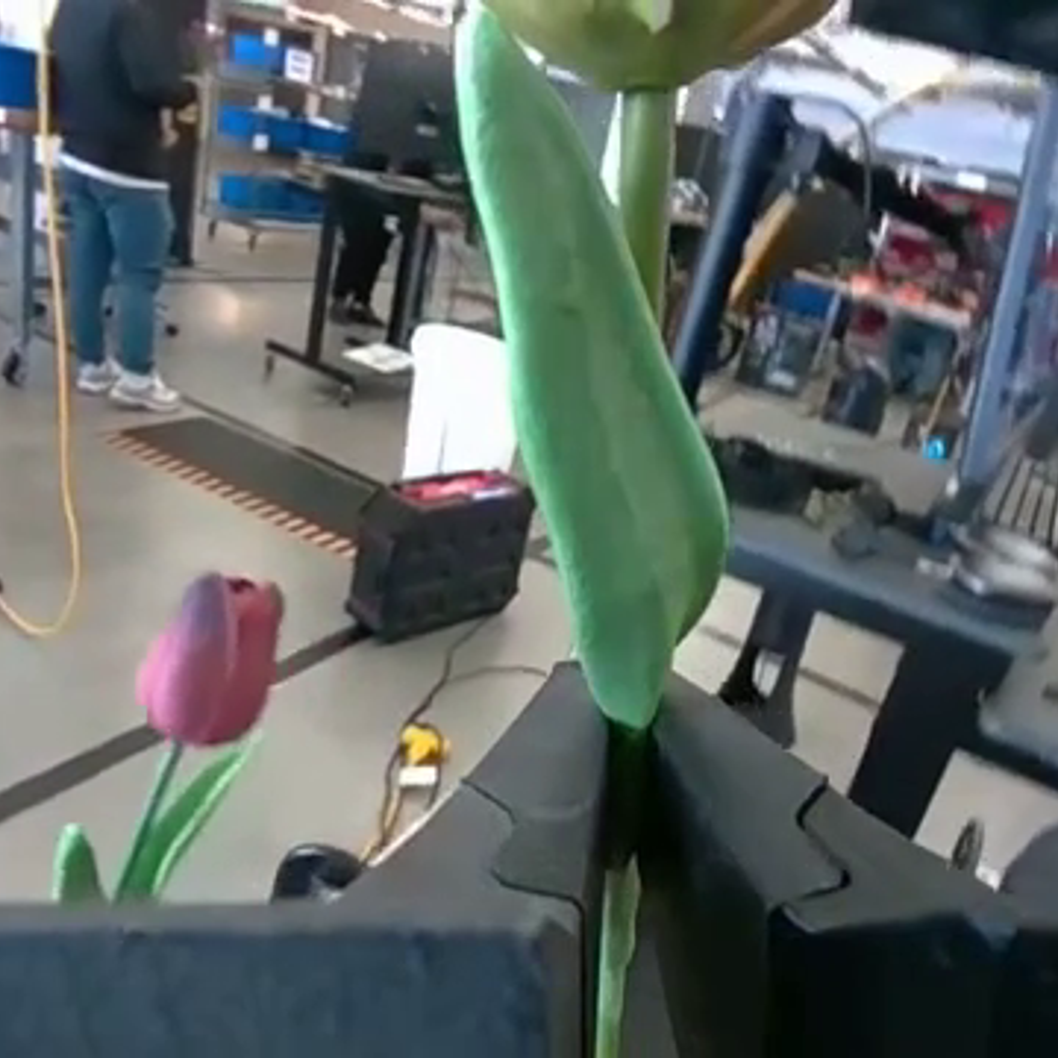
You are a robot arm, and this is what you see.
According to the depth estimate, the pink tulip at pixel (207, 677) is 24.0 centimeters from the camera.
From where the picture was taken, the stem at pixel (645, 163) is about 8.9 centimeters away.
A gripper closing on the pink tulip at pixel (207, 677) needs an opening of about 3.2 centimeters.
